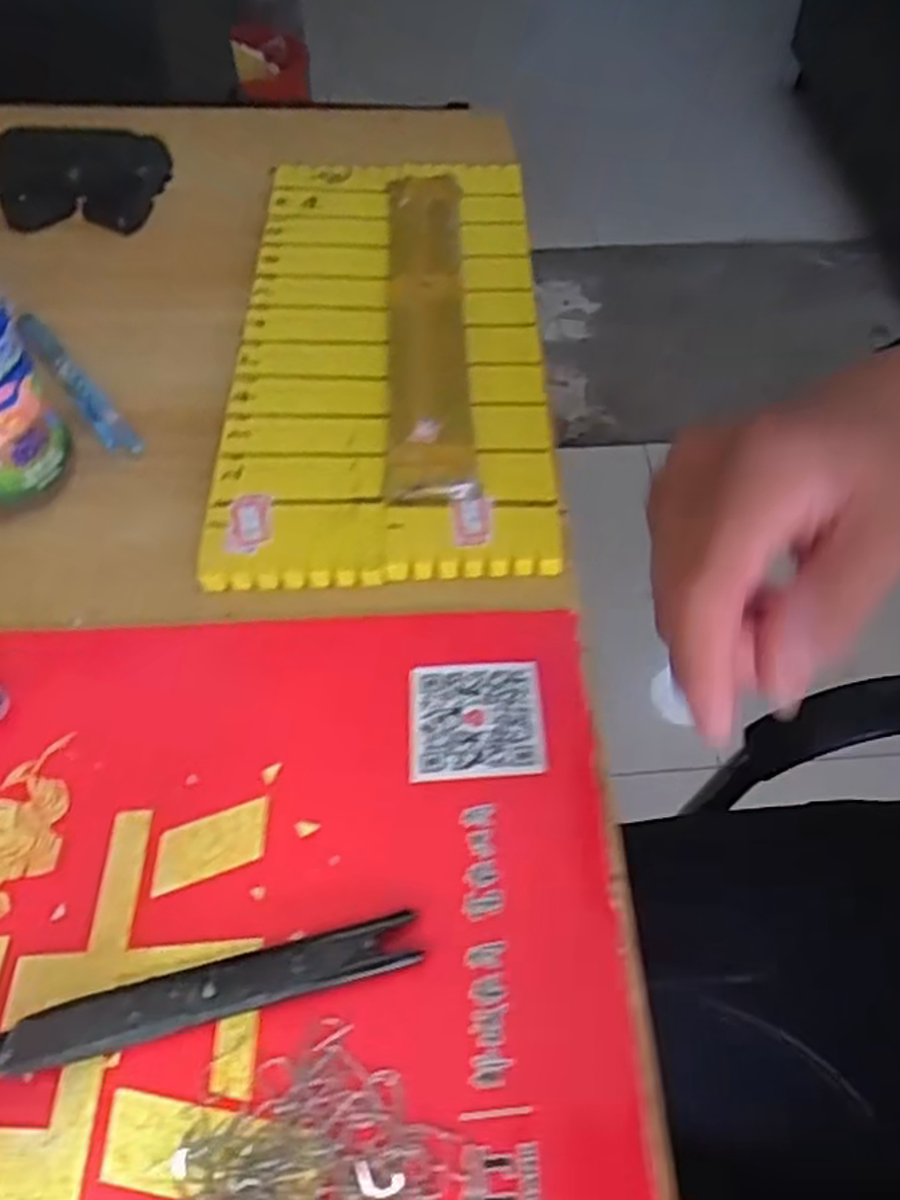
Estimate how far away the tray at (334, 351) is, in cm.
48.8
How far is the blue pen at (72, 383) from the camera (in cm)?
46.1
